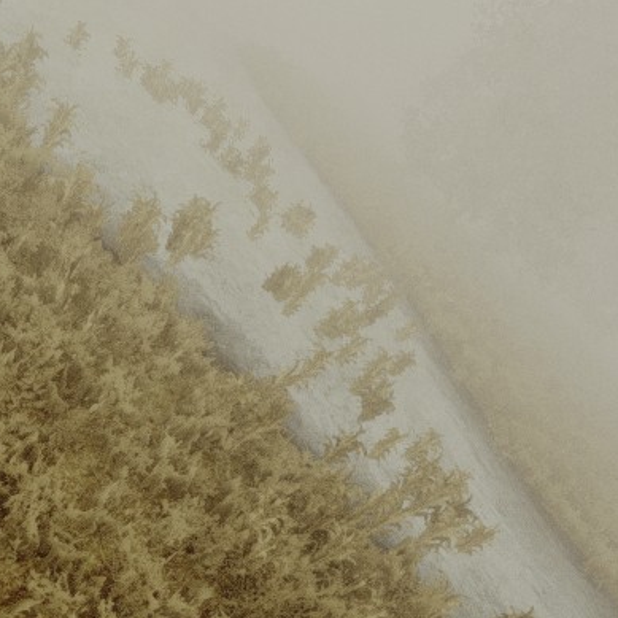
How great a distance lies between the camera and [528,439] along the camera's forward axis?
12371 mm

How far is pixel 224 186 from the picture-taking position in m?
11.9

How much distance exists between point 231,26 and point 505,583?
101 feet

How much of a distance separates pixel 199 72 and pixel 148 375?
49.3 feet

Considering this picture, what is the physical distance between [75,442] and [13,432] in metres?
0.51

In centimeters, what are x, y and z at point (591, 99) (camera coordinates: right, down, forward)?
(1199, -899, 2373)

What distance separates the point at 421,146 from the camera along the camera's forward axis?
29.3 meters

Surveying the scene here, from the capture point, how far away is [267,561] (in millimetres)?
4098

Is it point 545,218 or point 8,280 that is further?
point 545,218

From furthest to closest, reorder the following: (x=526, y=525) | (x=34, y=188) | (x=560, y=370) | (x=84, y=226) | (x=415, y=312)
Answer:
1. (x=560, y=370)
2. (x=415, y=312)
3. (x=526, y=525)
4. (x=34, y=188)
5. (x=84, y=226)

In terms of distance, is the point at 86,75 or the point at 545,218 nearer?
the point at 86,75

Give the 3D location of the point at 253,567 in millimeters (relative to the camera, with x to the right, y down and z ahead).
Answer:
(-471, 2134, 4087)

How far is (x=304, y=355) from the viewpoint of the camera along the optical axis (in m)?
8.68

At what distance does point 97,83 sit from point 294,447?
9036mm

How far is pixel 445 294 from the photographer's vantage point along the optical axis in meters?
16.6

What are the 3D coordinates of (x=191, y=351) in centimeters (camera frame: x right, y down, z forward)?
(-140, 51, 582)

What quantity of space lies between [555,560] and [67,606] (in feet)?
31.9

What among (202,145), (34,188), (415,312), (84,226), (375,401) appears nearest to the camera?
(84,226)

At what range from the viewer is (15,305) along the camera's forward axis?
4.30 metres

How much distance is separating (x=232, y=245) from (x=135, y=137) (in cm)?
305

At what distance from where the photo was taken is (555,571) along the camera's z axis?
32.0ft

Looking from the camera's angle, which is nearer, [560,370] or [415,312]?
[415,312]

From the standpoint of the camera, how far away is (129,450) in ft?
14.0
